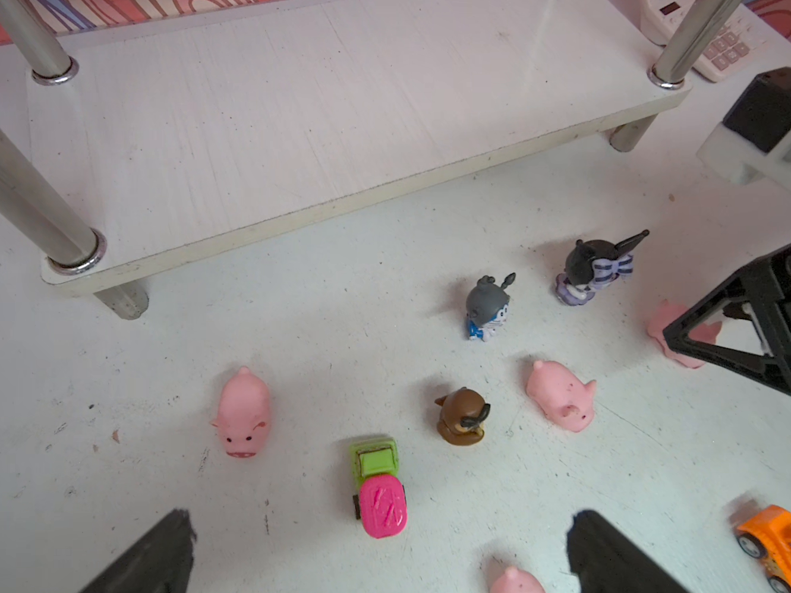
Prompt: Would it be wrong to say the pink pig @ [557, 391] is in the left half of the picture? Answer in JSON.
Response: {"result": "yes"}

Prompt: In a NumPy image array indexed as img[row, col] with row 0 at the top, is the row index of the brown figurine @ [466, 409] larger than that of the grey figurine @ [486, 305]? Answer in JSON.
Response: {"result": "yes"}

